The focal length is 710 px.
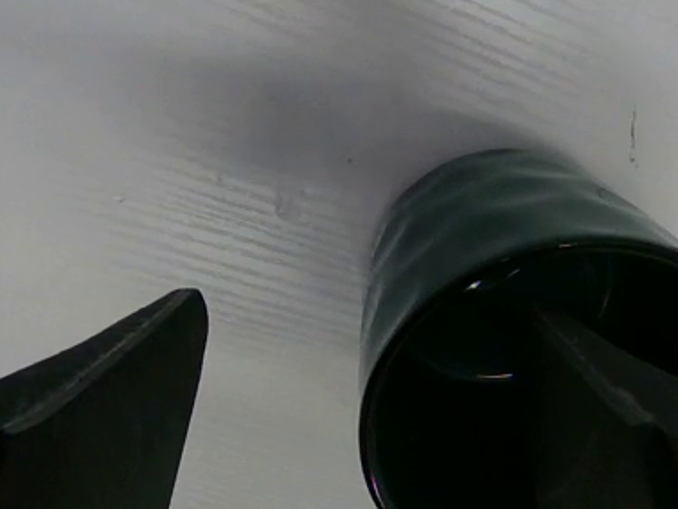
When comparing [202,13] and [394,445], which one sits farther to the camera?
[202,13]

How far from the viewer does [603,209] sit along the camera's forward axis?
0.511ft

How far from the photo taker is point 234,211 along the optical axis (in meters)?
0.21

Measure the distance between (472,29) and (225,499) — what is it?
0.18 meters

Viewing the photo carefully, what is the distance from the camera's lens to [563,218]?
140 mm

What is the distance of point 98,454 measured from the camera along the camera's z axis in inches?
3.81

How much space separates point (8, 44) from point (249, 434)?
0.470ft

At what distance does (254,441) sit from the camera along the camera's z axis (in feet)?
0.81

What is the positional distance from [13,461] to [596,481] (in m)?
0.07

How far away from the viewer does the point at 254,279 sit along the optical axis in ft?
0.73

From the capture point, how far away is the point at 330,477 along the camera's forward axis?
9.96 inches

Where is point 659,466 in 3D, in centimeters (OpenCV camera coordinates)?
(3.3, 2.2, 7.0)

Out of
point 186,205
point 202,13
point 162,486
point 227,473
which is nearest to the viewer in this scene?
point 162,486

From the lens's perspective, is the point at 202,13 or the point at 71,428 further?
the point at 202,13

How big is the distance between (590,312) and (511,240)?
0.10 metres

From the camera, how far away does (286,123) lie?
204 millimetres

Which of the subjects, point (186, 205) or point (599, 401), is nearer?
point (599, 401)

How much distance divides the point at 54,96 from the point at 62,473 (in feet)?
0.47

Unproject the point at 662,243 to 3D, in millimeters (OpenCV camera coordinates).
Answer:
(62, -2, 130)

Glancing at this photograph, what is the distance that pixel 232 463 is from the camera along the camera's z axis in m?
0.25

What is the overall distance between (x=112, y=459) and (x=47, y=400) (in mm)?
16

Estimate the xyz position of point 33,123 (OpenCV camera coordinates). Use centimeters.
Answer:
(-8.8, -3.8, 20.6)

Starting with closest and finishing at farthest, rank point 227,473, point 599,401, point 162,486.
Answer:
point 599,401
point 162,486
point 227,473
